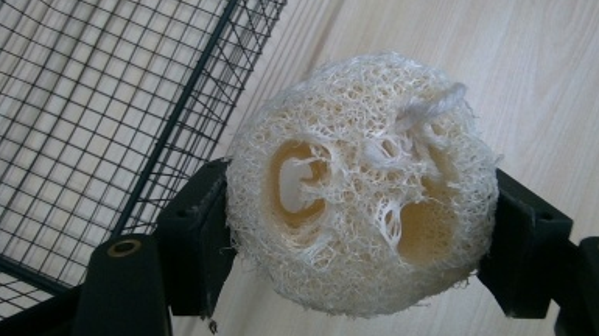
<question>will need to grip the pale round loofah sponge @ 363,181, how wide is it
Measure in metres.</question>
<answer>0.063</answer>
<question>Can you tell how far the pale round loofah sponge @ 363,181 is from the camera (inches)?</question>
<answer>2.9</answer>
